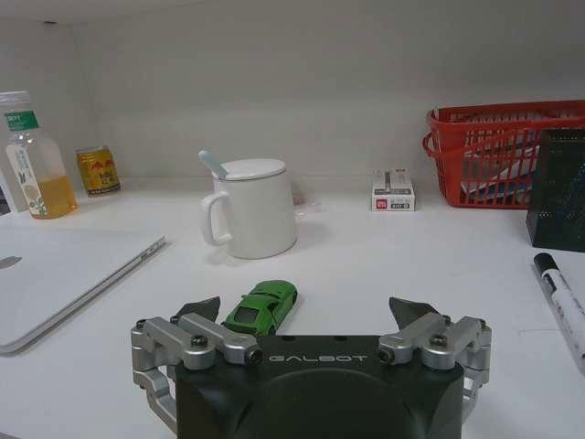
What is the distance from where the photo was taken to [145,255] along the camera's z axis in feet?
1.405

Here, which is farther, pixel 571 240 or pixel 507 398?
pixel 571 240

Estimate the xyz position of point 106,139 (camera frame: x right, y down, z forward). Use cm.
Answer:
(-42.2, -19.4, 82.9)

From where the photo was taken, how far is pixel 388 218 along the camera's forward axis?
0.479 metres

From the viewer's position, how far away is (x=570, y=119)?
1.267 feet

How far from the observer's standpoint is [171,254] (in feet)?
1.429

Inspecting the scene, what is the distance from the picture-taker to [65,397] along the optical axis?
243 mm

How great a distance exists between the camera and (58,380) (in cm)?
25.8

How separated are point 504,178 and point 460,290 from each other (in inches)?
8.41

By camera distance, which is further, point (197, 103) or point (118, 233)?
point (197, 103)

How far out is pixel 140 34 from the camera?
704 mm

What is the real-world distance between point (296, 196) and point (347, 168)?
0.168m

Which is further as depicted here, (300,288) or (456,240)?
(456,240)

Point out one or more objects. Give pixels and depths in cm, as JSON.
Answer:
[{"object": "car", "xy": [261, 307], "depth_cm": 27.6}, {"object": "white mug", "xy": [254, 208], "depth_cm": 38.2}]

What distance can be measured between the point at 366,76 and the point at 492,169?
0.273 meters

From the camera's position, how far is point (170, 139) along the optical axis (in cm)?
77.7

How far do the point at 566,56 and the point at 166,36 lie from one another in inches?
26.46

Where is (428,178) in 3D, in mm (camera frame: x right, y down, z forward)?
(242, -76, 617)
